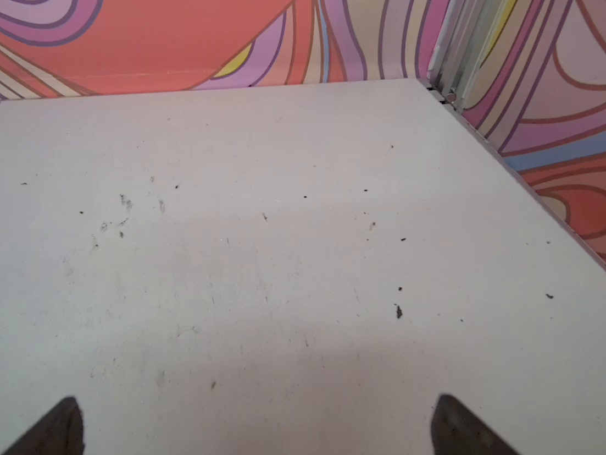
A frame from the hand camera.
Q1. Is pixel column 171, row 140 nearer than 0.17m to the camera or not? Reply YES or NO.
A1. NO

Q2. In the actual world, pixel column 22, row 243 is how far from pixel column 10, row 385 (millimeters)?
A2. 91

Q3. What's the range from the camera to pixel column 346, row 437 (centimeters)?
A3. 17.3

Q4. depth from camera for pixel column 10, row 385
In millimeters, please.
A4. 162

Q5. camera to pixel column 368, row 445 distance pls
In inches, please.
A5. 6.8

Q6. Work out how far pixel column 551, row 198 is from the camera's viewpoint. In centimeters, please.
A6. 37.5

